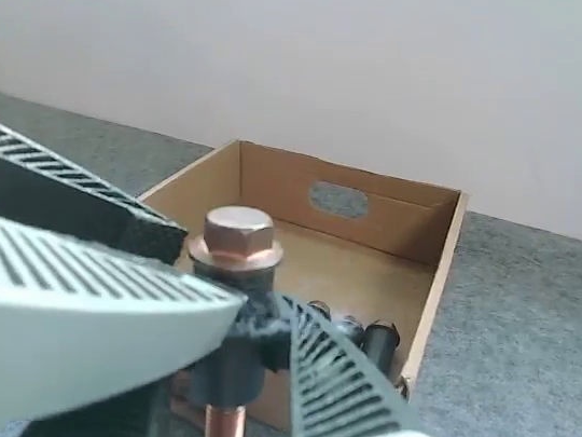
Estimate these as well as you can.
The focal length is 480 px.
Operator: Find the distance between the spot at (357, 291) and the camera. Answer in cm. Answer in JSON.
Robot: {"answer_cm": 34.4}
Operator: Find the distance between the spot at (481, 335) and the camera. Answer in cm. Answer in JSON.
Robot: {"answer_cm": 32.0}
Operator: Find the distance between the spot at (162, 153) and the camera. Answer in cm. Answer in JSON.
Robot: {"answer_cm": 53.2}
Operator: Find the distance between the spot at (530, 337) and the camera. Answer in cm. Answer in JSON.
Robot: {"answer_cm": 32.2}
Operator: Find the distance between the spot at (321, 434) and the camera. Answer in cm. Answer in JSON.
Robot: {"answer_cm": 8.0}
